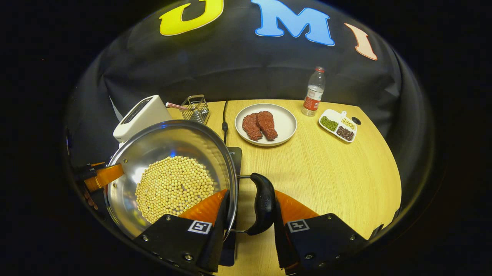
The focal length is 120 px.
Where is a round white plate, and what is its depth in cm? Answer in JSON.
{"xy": [284, 119], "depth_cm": 42.6}
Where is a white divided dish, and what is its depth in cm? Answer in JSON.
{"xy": [333, 116], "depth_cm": 40.9}
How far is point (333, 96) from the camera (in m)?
0.474
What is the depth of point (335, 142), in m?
0.344
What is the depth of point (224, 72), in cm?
43.8
